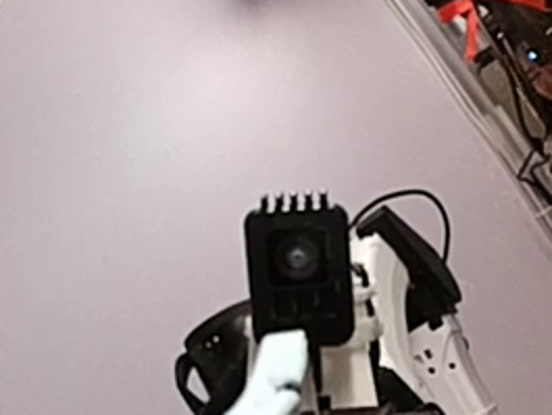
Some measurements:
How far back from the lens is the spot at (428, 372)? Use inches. 22.3 inches
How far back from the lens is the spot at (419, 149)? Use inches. 31.5 inches
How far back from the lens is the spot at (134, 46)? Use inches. 32.0 inches
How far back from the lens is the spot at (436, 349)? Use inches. 22.3 inches
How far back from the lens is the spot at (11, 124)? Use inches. 31.6 inches
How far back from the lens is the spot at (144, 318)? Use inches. 30.6 inches
